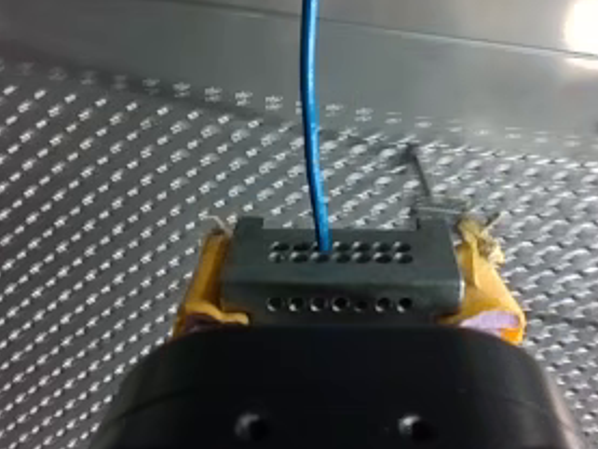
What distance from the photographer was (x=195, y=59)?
16.55 inches

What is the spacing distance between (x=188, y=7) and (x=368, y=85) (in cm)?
12.2

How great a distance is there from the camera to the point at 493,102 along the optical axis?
1.367 feet

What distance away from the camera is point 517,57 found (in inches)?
15.94

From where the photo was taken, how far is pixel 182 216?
1.522 ft

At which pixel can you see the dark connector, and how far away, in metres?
(337,281), 0.112 metres

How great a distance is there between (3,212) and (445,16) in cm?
33.4

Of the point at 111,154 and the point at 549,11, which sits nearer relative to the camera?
the point at 549,11

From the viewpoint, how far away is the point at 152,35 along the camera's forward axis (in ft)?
1.366

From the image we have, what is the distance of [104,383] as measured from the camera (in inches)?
20.69

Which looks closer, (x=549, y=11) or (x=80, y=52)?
(x=549, y=11)

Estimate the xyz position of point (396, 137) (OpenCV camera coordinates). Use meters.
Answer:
(0.065, -0.059, 0.430)

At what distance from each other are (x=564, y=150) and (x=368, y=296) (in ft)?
1.178

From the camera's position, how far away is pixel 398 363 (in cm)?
8.1

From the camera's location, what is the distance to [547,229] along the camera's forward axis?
44.8 cm

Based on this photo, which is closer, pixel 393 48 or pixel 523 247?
pixel 393 48

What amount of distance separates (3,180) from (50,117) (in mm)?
60

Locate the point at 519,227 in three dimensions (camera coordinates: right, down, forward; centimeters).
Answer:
(15.6, 0.2, 44.9)
